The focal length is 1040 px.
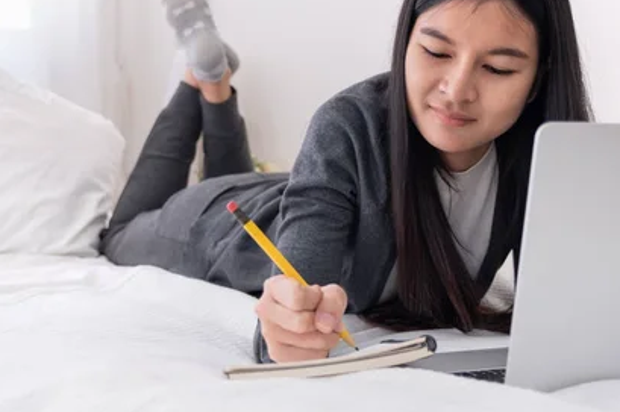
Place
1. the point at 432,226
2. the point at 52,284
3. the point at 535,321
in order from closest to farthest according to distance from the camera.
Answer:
1. the point at 535,321
2. the point at 432,226
3. the point at 52,284

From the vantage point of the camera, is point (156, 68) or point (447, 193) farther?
point (156, 68)

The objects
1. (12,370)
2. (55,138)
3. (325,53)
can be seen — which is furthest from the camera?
(325,53)

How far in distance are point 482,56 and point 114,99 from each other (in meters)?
1.82

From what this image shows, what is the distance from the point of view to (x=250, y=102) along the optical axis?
2.78 metres

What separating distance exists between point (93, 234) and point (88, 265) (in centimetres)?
23

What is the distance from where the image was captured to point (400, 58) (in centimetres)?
113

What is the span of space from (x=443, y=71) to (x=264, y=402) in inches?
18.4

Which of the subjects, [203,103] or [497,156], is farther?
[203,103]

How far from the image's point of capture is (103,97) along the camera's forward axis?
269 cm

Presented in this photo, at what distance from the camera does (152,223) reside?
1.78m

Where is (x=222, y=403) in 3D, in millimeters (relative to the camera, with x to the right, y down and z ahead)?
(-64, 143, 755)

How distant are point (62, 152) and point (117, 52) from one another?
933 millimetres

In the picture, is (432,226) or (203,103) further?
(203,103)

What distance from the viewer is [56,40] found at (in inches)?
99.9

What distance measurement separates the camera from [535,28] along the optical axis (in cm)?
109

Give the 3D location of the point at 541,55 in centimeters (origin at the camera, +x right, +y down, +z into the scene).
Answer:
(25, -16, 112)

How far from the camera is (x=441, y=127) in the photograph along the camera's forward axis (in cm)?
109

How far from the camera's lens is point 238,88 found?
2800 millimetres

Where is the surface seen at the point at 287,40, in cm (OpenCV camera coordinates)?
(-6, -43, 266)

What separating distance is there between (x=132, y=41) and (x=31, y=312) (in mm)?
1643

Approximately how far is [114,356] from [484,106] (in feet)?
1.48

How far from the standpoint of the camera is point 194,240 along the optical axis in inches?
65.6
